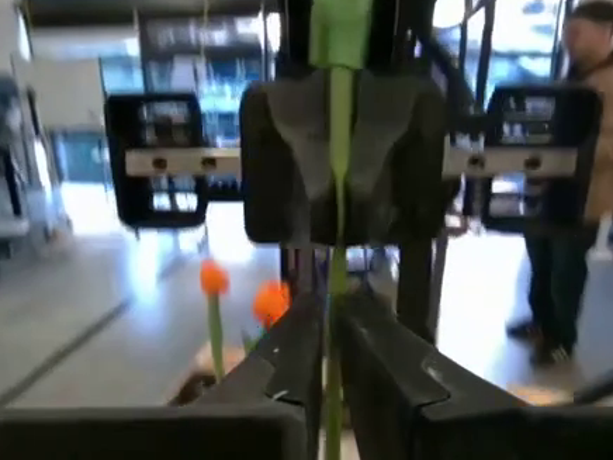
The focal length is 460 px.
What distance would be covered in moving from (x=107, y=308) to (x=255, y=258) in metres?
1.32

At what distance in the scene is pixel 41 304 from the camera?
2935 mm

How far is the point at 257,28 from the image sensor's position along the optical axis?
4589mm

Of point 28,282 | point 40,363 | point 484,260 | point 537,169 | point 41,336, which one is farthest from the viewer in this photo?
point 484,260

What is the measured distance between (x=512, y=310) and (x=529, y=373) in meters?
0.71

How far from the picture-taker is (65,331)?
2612mm

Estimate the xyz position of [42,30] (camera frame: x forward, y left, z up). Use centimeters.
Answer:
(462.6, 275.9, 208.7)

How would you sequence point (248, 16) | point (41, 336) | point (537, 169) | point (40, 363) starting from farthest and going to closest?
1. point (248, 16)
2. point (41, 336)
3. point (40, 363)
4. point (537, 169)

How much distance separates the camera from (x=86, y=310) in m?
2.87

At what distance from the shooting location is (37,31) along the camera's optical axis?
4629 mm

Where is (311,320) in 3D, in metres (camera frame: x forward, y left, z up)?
(0.089, -0.001, -0.018)

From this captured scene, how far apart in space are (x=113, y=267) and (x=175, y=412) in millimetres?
3866

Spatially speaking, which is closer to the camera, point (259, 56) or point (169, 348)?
point (169, 348)

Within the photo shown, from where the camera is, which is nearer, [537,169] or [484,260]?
[537,169]

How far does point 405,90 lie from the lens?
153 millimetres

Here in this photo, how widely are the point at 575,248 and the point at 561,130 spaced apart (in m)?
2.20

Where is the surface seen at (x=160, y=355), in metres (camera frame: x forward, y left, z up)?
(2.421, 0.791, -0.678)

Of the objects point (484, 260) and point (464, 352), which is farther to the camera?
point (484, 260)

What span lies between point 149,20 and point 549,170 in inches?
205.31

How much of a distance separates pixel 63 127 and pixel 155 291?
2.75 meters

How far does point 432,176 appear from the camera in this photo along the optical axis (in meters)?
0.16

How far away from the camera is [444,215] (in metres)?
0.17

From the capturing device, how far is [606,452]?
3.7 centimetres
